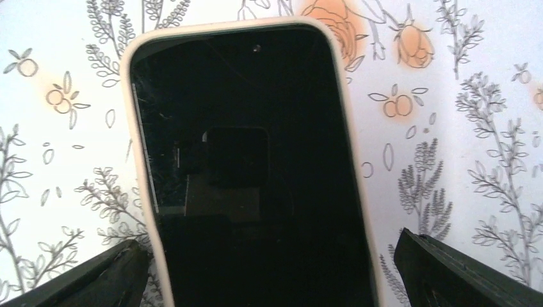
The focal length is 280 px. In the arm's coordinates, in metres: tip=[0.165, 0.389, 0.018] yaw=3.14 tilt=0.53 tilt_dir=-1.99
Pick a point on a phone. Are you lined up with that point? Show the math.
Phone: pixel (257, 173)
Spot straight below the gripper: (274, 248)
Gap right in the image: about -0.006 m
Gap up in the image: about 0.028 m
Image right, in the arm's axes = (cos(yaw), sin(yaw)) = (cos(3.14), sin(3.14)) = (-1.000, 0.002)
Image up, in the arm's axes = (-sin(yaw), cos(yaw)) = (-0.002, -1.000)
Move = gap right * image right + gap up * image up = -0.006 * (-1.000, 0.002) + 0.028 * (-0.002, -1.000) = (0.006, -0.028) m
New position = tip + move = (0.165, 0.389) + (0.006, -0.028) = (0.171, 0.361) m
Length of the move = sqrt(0.006^2 + (-0.028)^2) = 0.029 m
Lined up (within 0.02 m)? 0.029 >= 0.02, so no
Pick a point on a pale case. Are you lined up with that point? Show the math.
Pale case: pixel (143, 160)
Spot straight below the gripper: (274, 248)
Gap right in the image: about -0.046 m
Gap up in the image: about 0.033 m
Image right, in the arm's axes = (cos(yaw), sin(yaw)) = (cos(3.14), sin(3.14)) = (-1.000, 0.002)
Image up, in the arm's axes = (-sin(yaw), cos(yaw)) = (-0.002, -1.000)
Move = gap right * image right + gap up * image up = -0.046 * (-1.000, 0.002) + 0.033 * (-0.002, -1.000) = (0.046, -0.033) m
New position = tip + move = (0.165, 0.389) + (0.046, -0.033) = (0.211, 0.356) m
Length of the move = sqrt(0.046^2 + (-0.033)^2) = 0.057 m
Lined up (within 0.02 m)? 0.057 >= 0.02, so no
